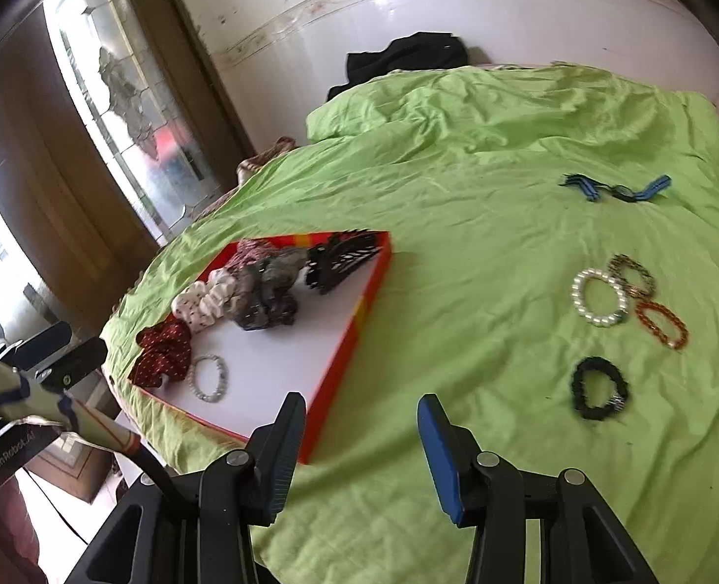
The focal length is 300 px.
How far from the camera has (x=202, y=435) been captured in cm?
22.1

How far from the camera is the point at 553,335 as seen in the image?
21.8cm

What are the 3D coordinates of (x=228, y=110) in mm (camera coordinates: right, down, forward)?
(-551, -791, 1037)

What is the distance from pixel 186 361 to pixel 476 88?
27.02 inches

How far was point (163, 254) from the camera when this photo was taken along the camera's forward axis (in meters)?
0.588

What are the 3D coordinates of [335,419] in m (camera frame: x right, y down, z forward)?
(-0.019, 0.097, 0.217)

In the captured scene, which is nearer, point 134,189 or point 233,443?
point 233,443

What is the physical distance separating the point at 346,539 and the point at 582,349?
233mm

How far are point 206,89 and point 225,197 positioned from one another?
2.120 ft

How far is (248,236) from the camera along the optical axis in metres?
0.488

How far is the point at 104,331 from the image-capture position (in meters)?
0.512

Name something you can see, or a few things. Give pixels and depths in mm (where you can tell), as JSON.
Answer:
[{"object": "black scrunchie", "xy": [600, 389], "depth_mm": 167}, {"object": "white pearl bracelet", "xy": [600, 298]}, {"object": "lime-green bedsheet", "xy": [489, 219], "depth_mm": 355}, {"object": "orange beaded bracelet", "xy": [661, 325]}, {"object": "dark hair clip", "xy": [342, 263], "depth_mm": 329}, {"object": "dark braided bracelet", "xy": [632, 276]}]

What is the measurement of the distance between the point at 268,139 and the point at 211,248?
0.966 meters

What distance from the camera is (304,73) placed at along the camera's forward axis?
90.5 cm

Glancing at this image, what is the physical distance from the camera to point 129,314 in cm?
46.0

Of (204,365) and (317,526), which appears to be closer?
(317,526)

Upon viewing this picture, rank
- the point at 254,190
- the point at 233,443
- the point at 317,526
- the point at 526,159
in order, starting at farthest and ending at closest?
the point at 254,190, the point at 526,159, the point at 233,443, the point at 317,526

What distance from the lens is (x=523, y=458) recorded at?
153 millimetres
